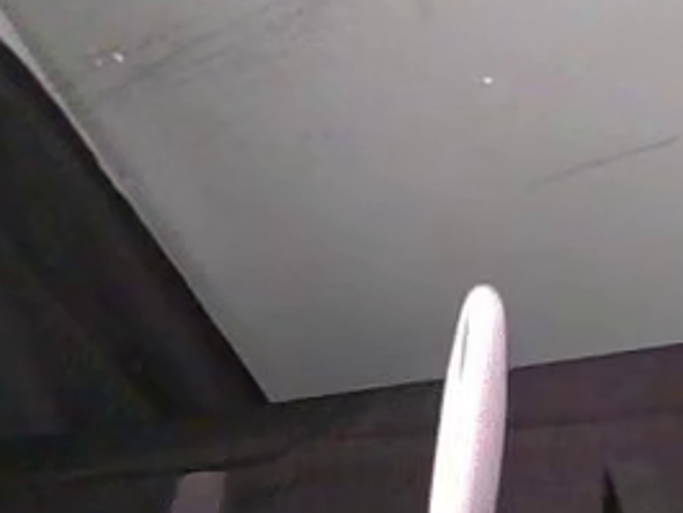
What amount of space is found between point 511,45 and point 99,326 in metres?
0.51

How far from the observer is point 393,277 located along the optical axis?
929mm

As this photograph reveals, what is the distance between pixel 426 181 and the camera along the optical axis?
0.85 m

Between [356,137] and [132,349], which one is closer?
[356,137]

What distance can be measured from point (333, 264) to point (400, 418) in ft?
1.53

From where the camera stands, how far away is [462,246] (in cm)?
87.2

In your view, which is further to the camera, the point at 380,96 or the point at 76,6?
the point at 76,6

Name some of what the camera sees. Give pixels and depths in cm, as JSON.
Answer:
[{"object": "spoon", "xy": [465, 467], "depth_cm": 17.8}]

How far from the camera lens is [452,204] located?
0.85 metres

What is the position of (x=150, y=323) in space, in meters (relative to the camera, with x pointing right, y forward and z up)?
(-0.188, 1.018, -0.064)

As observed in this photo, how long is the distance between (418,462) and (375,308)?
506 millimetres

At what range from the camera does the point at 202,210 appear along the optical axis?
3.253ft

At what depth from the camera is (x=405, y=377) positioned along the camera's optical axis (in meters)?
1.00

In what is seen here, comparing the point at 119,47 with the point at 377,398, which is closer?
the point at 377,398

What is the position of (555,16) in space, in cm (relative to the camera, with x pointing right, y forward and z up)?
(15.2, 70.6, 17.0)

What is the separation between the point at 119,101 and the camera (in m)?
0.95

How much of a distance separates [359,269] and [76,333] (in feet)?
0.97

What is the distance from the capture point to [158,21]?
87.2 cm
